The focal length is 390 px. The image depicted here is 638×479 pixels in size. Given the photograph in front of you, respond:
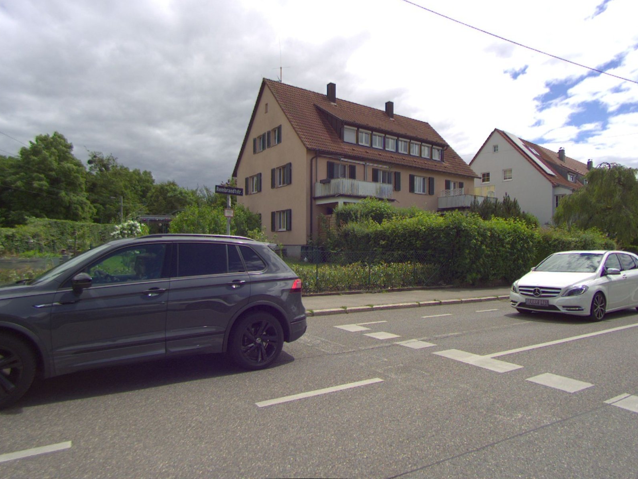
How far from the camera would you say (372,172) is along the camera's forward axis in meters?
27.1

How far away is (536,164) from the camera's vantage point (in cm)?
3945

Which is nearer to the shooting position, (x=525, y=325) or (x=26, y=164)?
(x=525, y=325)

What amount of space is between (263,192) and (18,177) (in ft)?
170

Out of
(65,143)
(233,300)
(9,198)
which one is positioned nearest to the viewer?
(233,300)

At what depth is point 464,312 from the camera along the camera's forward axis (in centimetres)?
950

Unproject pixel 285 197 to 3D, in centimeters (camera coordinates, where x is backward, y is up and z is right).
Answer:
(-2547, 263, -218)

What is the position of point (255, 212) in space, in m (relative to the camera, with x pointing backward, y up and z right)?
(-24.09, 1.62, -3.91)

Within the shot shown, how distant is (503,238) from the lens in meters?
16.4

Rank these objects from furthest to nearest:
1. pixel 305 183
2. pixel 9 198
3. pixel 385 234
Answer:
pixel 9 198 → pixel 305 183 → pixel 385 234

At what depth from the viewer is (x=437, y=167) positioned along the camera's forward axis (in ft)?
101

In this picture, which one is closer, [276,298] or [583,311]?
[276,298]

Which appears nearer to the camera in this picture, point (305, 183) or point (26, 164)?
point (305, 183)

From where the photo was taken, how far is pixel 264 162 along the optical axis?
27.9m

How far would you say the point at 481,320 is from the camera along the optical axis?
822 cm

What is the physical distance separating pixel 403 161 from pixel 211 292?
25625mm

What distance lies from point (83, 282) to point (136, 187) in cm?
8337

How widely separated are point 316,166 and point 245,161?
8509 mm

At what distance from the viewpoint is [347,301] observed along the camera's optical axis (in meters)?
10.4

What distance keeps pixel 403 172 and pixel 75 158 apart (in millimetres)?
58808

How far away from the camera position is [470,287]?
47.5 feet

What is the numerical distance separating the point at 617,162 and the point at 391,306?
2479cm

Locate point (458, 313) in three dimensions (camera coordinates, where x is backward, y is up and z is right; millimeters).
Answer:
(-9028, -1632, 3185)
